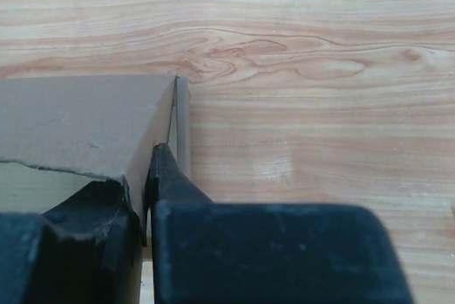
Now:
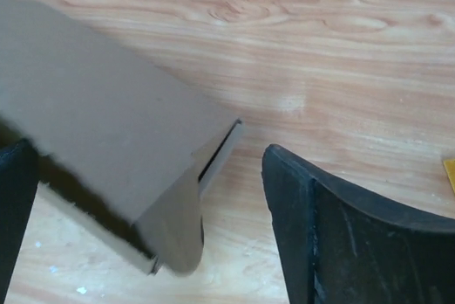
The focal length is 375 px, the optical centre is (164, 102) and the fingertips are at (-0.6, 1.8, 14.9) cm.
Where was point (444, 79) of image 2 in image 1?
[435, 119]
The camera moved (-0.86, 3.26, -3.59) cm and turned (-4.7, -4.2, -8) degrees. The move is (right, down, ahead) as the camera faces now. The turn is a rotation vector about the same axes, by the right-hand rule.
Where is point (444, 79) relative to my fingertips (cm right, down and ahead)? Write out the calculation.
In image 1: (435, 119)
Lens distortion: small
Without the rotation = (435, 119) rotated by (4.7, 4.2, 8) degrees = (475, 130)
Disparity in y = 130 − 79 = 51 px
Pixels from centre = 130 − 102 = 28 px
Depth = (focal length × move down − pixels from centre × move ahead) ÷ disparity = (375 × 3.26 − 28 × (-3.59)) ÷ 51 = (1222.5 − (-100.52)) ÷ 51 = 1323.02 ÷ 51 = 25.9 cm
Right of the camera ≈ 19.6 cm
Down from the camera ≈ -1.6 cm
Offset = (right, down, depth) − fingertips = (19.6, -1.6, 25.9) − (-0.6, 1.8, 14.9) = (20.2, -3.4, 11.0) cm
Between the fingers? no
